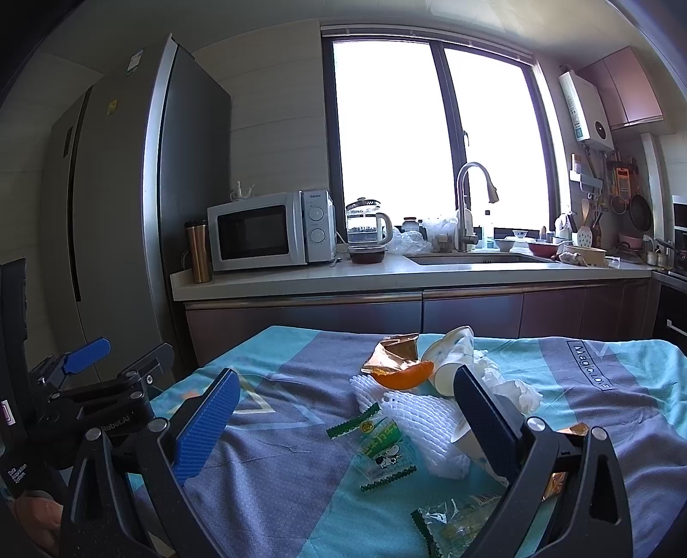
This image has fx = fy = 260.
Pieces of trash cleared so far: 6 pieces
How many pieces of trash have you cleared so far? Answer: 6 pieces
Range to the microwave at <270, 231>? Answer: approx. 84.6 cm
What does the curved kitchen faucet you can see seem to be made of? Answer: metal
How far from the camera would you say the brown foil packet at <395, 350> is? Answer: approx. 41.5 cm
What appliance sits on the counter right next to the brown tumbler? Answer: a white microwave
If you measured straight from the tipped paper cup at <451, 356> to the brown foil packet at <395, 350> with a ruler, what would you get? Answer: approx. 12.7 cm
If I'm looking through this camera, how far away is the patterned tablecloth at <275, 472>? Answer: approx. 20.1 cm
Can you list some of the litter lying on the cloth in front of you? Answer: green wrappers, white foam netting, orange peel, crumpled tissue
